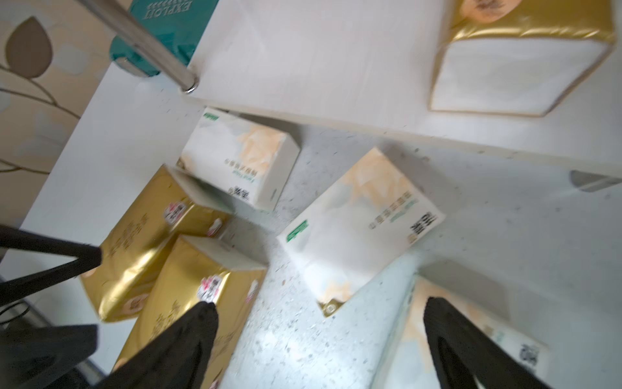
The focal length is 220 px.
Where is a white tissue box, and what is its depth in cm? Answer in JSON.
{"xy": [238, 154], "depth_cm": 26.1}
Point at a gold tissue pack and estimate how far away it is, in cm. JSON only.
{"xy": [173, 208], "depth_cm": 24.5}
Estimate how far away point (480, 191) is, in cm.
23.5
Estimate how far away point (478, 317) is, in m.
0.164
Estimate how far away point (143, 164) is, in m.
0.380
